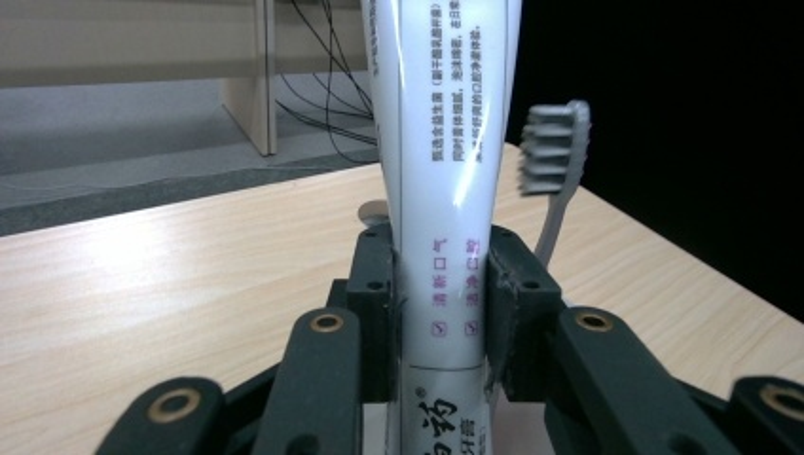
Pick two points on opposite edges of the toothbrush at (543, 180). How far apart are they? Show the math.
Actual span ≈ 1.8 cm
Edges: (519, 177), (577, 185)
Apparent span = √((577 - 519)² + (185 - 177)²) = 59 px
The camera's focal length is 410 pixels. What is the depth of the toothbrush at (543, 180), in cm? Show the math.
Distance from the camera = focal length · actual span / apparent span = 410 · 1.8 / 59 = 12.5 cm
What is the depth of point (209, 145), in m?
1.64
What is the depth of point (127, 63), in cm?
120.0
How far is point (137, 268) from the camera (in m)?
0.28
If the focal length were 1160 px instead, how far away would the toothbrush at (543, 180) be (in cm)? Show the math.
Distance from the camera = focal length · actual span / apparent span = 1160 · 1.8 / 59 = 35.4 cm
